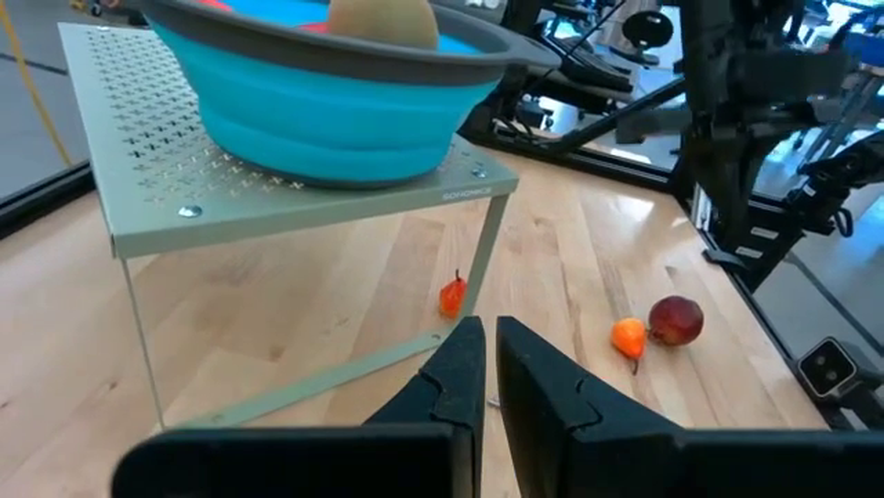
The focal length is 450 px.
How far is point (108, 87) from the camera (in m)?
0.282
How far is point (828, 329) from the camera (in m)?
2.088
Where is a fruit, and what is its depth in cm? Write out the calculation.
Location: (677, 313)
Endpoints: (676, 296), (676, 345)
Span in the image = 345 - 296 = 49 px
True span ≈ 4.5 cm
Depth = focal length * true span / span in the image = 450 * 4.5 / 49 = 41.3 cm
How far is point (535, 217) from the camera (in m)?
0.595
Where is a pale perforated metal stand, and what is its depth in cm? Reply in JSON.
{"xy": [185, 198], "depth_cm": 20.3}
